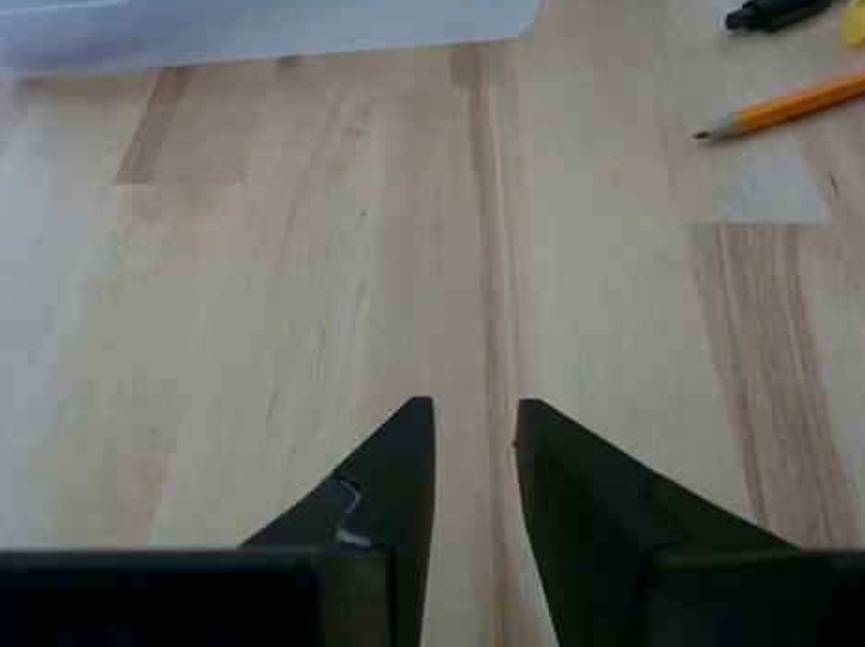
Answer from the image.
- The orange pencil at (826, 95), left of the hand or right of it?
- Right.
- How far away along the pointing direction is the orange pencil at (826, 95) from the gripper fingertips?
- 116 mm.
